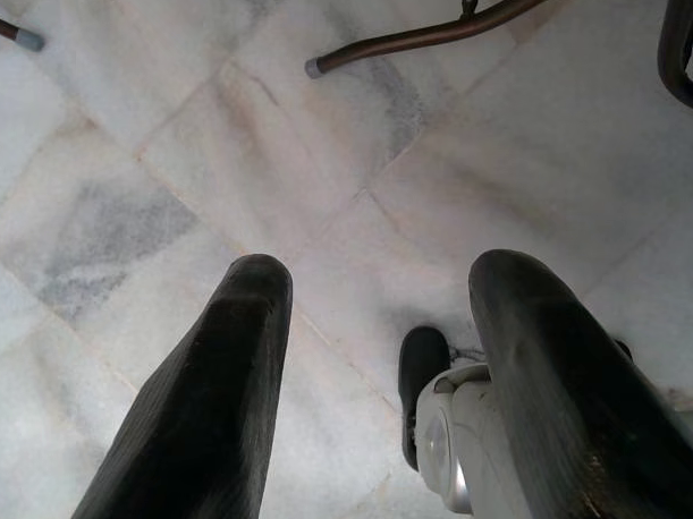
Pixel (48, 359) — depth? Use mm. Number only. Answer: 652
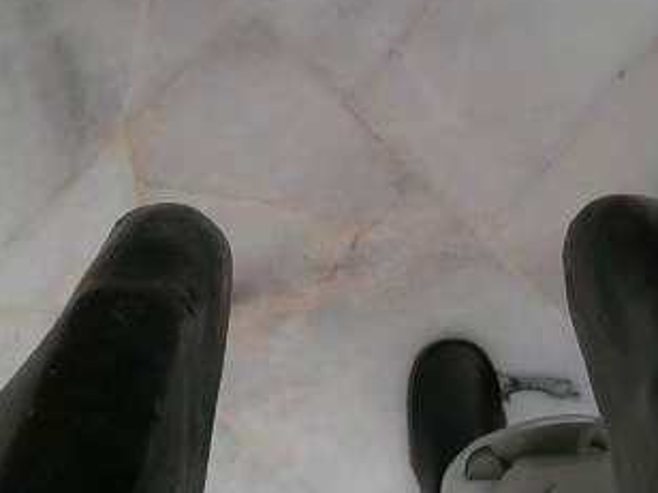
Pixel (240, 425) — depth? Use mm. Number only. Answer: 634
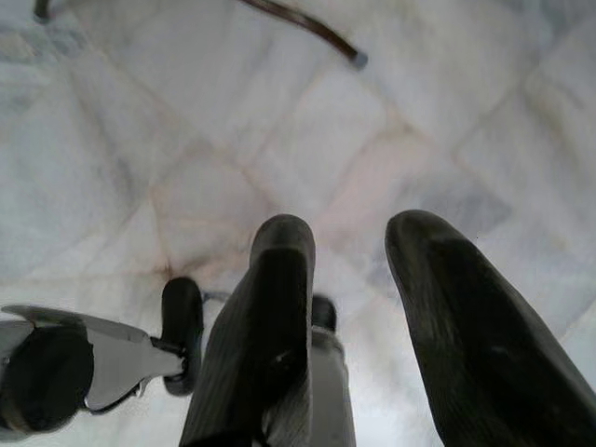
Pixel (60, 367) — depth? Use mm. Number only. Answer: 299
